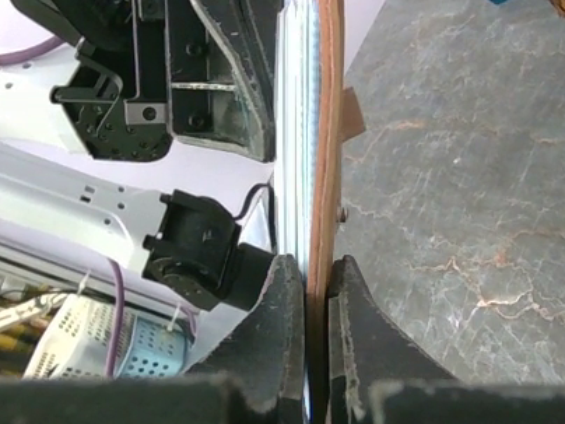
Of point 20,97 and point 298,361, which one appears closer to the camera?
point 298,361

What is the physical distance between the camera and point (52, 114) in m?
0.40

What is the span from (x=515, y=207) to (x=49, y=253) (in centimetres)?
72.7

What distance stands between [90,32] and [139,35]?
8.0cm

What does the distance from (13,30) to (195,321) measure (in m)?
0.47

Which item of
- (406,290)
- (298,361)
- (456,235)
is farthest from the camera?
(406,290)

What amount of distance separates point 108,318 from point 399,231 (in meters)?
0.59

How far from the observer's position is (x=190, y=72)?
0.840ft

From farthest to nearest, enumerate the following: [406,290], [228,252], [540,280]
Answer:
1. [228,252]
2. [406,290]
3. [540,280]

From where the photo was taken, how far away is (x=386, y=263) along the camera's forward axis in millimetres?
454

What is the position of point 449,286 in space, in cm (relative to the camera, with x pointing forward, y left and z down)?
(36.4, -10.3, 4.5)

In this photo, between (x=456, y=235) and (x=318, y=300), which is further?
(x=456, y=235)

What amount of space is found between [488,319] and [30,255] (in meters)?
0.73

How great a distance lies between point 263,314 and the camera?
104 mm

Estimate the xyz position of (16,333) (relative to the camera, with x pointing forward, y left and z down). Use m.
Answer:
(0.952, 0.402, 0.185)

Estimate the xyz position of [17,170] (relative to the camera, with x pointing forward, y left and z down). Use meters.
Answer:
(0.518, 0.219, -0.035)

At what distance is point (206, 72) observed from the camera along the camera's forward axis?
25.7cm

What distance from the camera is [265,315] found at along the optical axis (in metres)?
0.10

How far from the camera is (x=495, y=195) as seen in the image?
357 millimetres

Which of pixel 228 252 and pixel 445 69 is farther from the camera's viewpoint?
pixel 228 252

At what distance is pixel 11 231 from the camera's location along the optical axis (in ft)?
2.84

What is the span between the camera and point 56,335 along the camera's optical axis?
93.0 cm

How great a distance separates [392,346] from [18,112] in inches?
14.89
